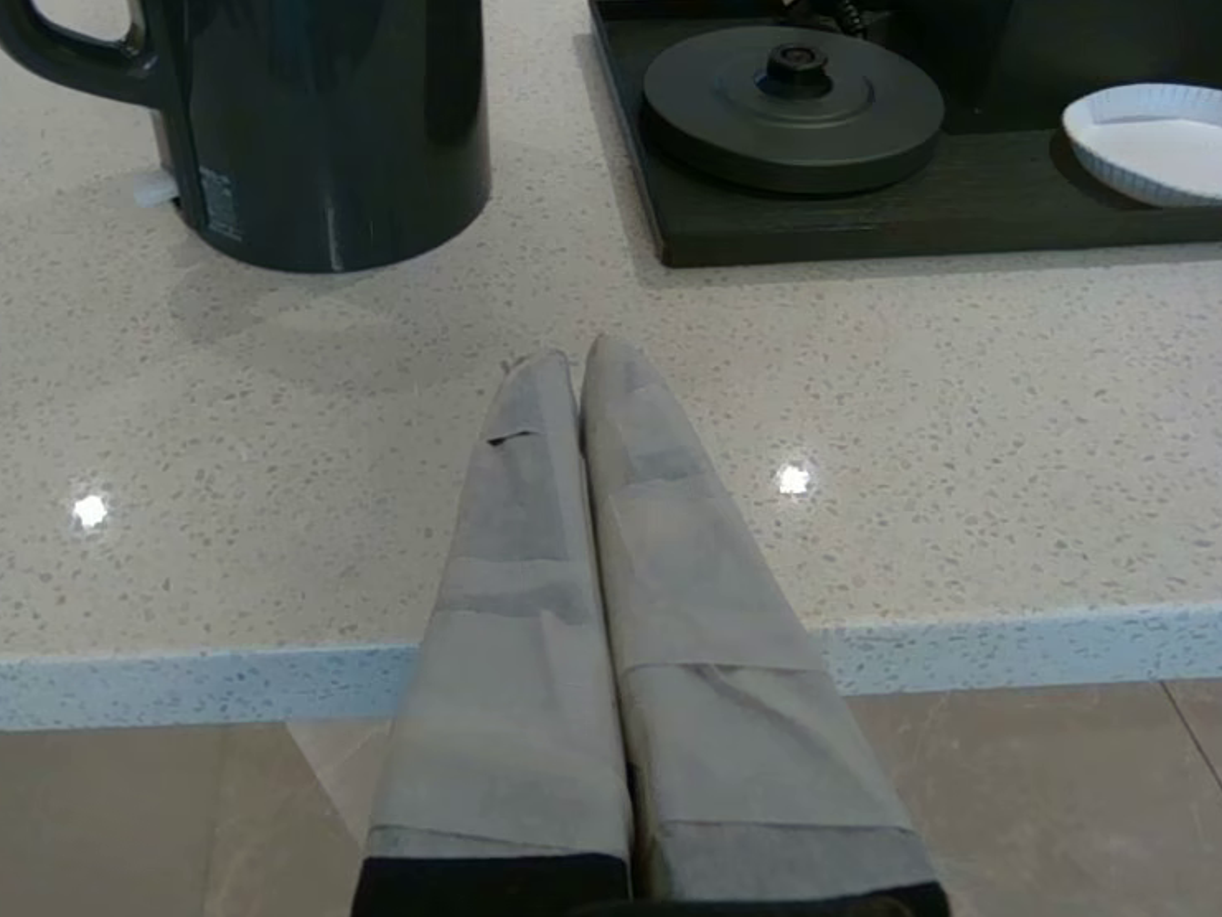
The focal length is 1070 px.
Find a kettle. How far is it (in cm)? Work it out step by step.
Location: (314, 37)
Edge pixels: (10, 56), (484, 56)
Size in pixels = 484 - 10 = 474 px
Real size: about 16.8 cm
Distance from the camera = focal length * real size / size in pixels = 1070 * 16.8 / 474 = 37.9 cm
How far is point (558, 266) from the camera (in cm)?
44.6
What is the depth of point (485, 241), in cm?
46.1
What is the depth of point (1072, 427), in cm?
37.2
